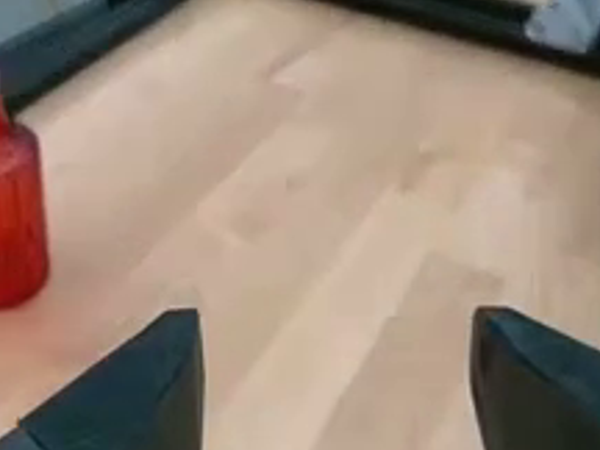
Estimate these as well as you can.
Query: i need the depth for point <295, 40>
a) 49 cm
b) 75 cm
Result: b
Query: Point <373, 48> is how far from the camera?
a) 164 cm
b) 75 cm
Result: b
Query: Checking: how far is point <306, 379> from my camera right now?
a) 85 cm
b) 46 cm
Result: b
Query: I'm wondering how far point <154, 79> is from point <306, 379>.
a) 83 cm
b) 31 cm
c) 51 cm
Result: b
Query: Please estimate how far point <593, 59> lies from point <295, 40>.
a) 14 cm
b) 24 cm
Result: b
